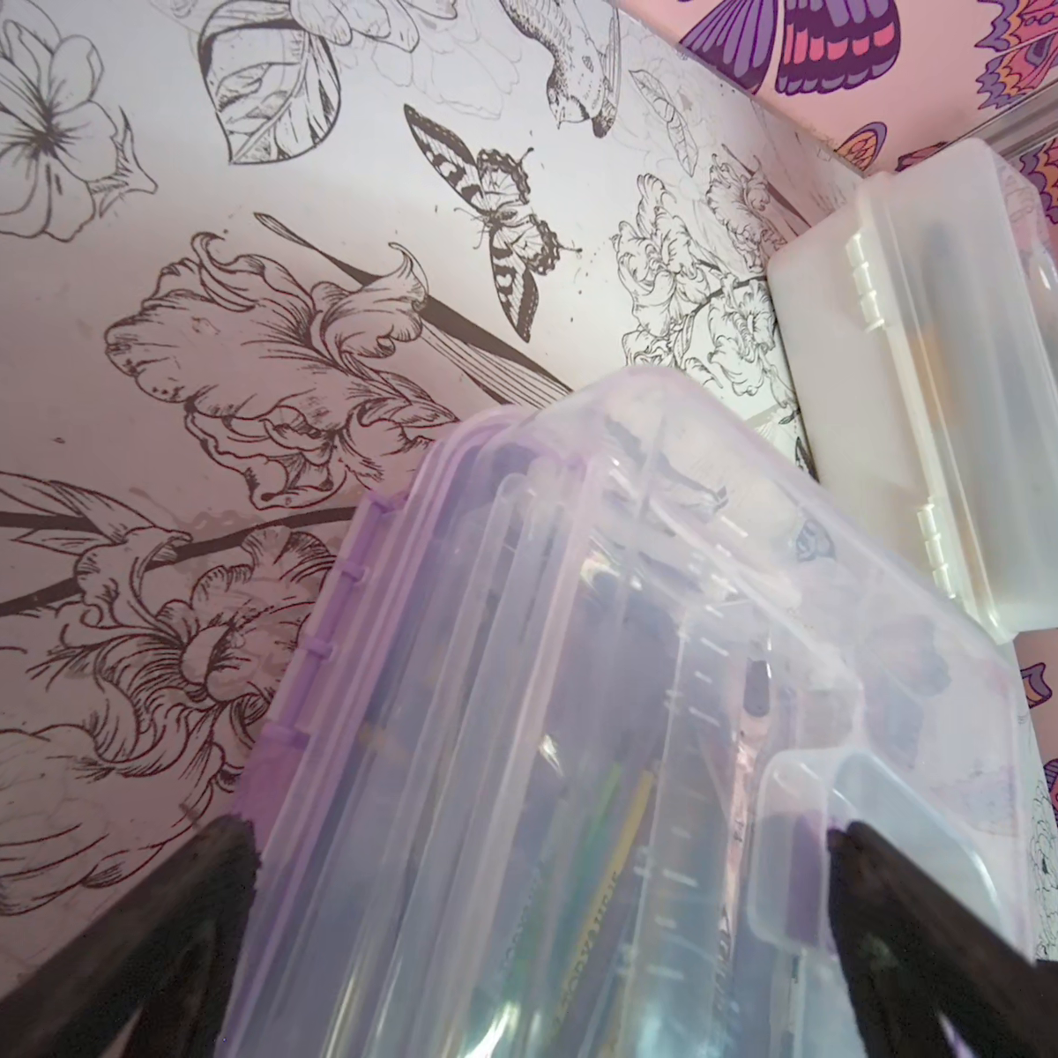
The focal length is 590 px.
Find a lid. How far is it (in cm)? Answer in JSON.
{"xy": [952, 424], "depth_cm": 33.6}
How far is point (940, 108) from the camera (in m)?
0.548
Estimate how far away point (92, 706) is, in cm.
14.5
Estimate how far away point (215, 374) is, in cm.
17.6
